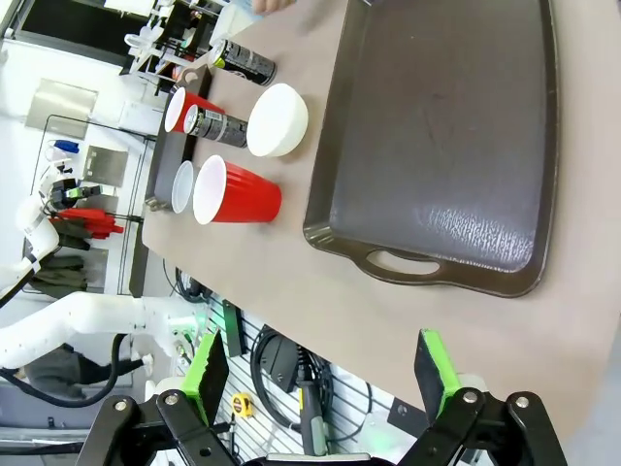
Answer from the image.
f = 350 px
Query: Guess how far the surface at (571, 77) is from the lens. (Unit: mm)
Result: Maybe 235 millimeters.
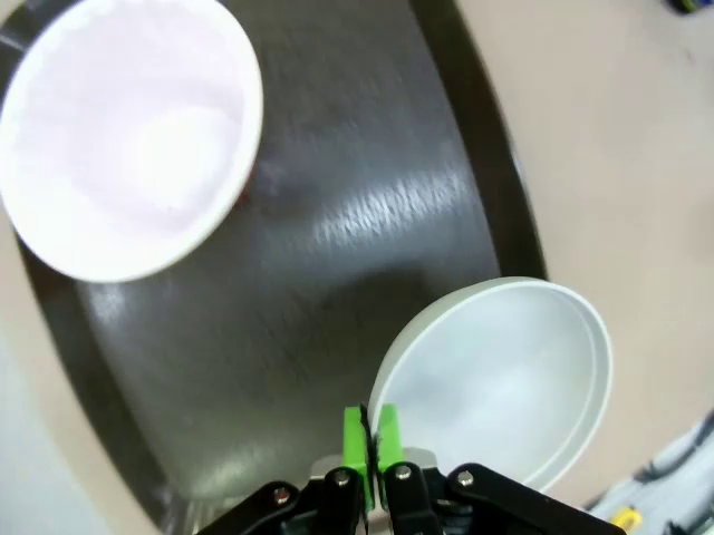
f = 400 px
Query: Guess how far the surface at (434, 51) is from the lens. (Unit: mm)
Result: Maybe 207 millimeters.
